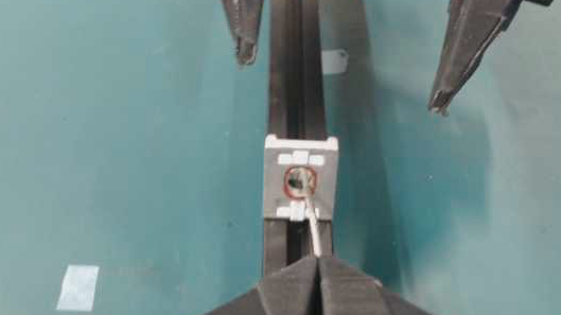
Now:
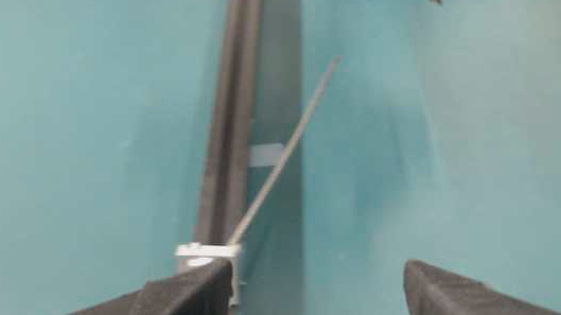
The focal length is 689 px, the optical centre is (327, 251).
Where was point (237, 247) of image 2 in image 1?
[330, 142]
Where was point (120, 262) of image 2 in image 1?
[167, 179]
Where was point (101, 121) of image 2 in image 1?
[133, 23]
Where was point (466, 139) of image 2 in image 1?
[560, 49]
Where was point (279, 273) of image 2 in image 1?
[360, 194]
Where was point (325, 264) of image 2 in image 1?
[413, 185]
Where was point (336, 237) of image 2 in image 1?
[423, 154]
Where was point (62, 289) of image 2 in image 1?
[98, 209]
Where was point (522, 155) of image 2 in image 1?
out of view
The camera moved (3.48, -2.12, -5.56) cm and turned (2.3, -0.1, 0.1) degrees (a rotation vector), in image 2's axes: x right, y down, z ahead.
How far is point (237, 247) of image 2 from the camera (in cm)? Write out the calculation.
Same point in image 1: (330, 142)
Lens distortion: small
Without the rotation = (330, 142) rotated by (-2.3, 0.1, -0.1) degrees = (331, 170)
Parallax in x = 331 - 237 = 94 px
Pixels from centre = 331 - 327 = 4 px
Depth = (focal length * move right - pixels from centre * move ahead) / parallax = (689 * 3.48 - 4 * (-5.56)) / 94 = (2397.72 - (-22.24)) / 94 = 2419.96 / 94 = 25.7 cm
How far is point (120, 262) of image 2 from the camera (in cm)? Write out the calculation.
Same point in image 1: (167, 179)
Lens distortion: small
Without the rotation = (167, 179) rotated by (-2.3, 0.1, -0.1) degrees = (169, 207)
Parallax in y = 207 - 262 = -55 px
Pixels from centre = 207 - 251 = -44 px
Depth = (focal length * move down - pixels from centre * move ahead) / parallax = (689 * (-2.12) - (-44) * (-5.56)) / (-55) = (-1460.68 - 244.64) / (-55) = -1705.32 / (-55) = 31.0 cm
